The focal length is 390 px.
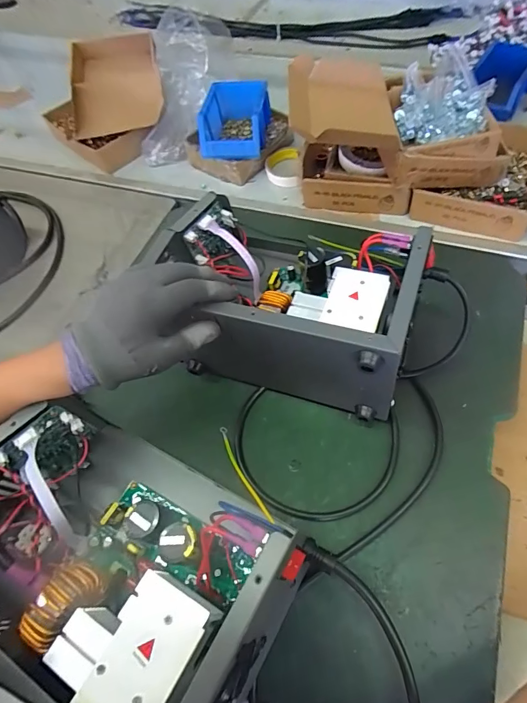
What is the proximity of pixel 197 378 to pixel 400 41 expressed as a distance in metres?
1.194

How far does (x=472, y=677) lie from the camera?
329 millimetres

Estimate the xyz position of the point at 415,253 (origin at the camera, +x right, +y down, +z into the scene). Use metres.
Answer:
(0.153, -0.098, 0.373)

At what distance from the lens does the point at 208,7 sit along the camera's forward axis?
1.428 meters

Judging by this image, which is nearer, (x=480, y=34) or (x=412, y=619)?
(x=412, y=619)

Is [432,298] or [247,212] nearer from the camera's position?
[432,298]

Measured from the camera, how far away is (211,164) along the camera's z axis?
0.756m

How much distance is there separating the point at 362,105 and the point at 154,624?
719 mm

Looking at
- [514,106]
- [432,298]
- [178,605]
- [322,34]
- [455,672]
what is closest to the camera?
[178,605]

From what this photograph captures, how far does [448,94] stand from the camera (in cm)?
61.7

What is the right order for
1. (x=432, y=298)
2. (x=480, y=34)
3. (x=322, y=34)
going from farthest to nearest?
(x=322, y=34), (x=480, y=34), (x=432, y=298)

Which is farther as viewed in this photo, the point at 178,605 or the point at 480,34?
the point at 480,34

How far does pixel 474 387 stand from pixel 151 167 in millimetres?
725

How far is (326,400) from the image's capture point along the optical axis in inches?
18.64

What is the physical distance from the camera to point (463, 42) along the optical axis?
102.2cm

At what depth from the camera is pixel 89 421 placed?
425 millimetres

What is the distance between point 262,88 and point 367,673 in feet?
2.858

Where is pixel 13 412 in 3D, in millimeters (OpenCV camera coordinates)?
(-210, 53, 372)

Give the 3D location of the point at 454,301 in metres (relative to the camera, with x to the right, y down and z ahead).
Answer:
(0.271, -0.071, 0.519)

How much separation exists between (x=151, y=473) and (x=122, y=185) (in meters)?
0.602

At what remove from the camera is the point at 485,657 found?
333 millimetres

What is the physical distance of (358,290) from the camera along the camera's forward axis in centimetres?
37.5

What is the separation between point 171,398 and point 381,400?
0.895 ft
